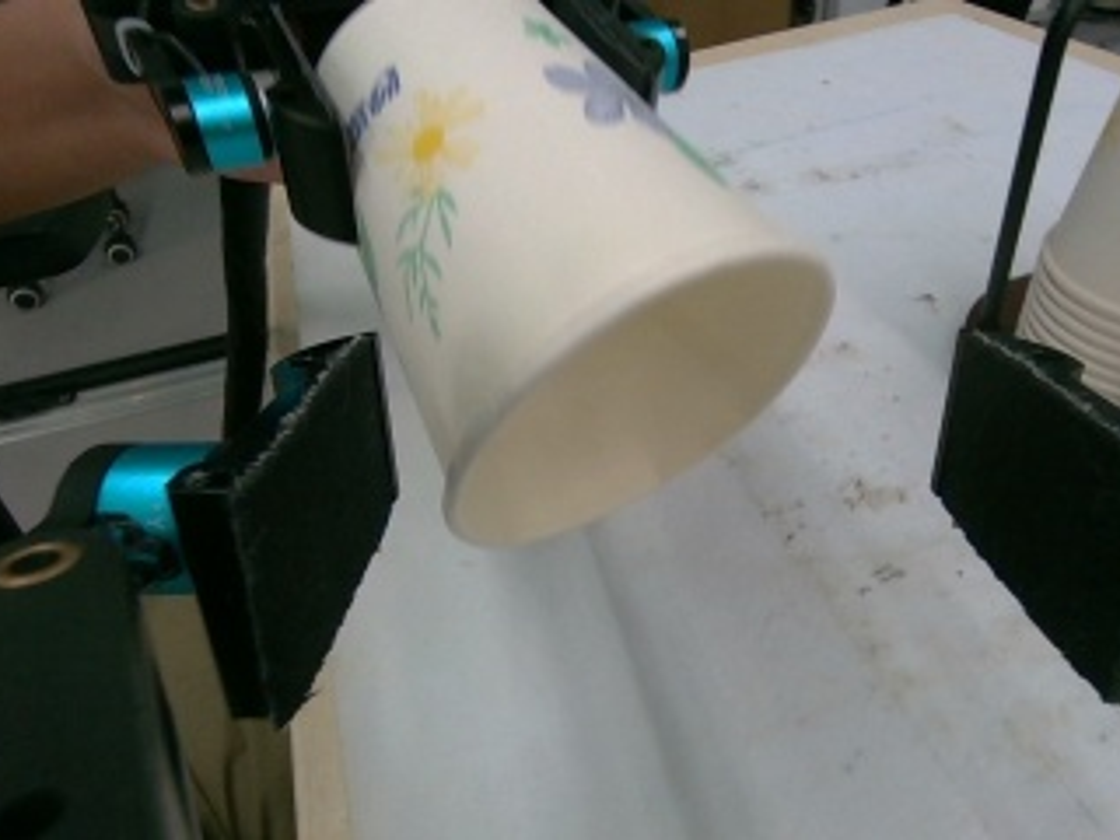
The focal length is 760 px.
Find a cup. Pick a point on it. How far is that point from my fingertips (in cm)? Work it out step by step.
Where the fingertips would meet: pixel (664, 463), depth ≈ 11.2 cm
Cup: pixel (565, 246), depth ≈ 9.5 cm
Ahead = object depth − fingertip depth = 9.5 − 11.2 = -1.7 cm
Right of the fingertips ≈ -1.4 cm
Down from the fingertips ≈ -2.8 cm
Total distance = √(ahead² + right² + down²) = √((-1.7)² + (-1.4)² + (-2.8)²) = 3.6 cm
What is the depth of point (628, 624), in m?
0.222
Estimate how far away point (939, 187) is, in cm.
39.0
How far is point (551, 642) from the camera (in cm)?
22.1
